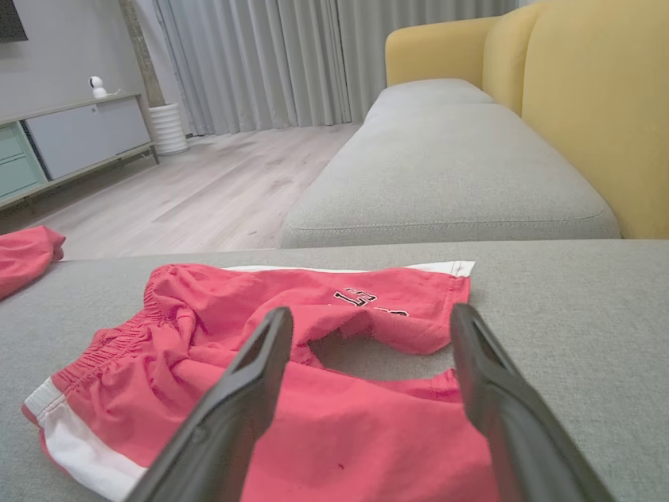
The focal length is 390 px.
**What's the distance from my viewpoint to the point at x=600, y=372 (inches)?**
About 9.1 in.

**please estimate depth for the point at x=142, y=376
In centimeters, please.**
About 24.8 cm.

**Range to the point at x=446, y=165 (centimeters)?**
About 74.0 cm.

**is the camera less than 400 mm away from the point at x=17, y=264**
No.

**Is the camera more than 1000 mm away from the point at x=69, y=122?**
Yes.

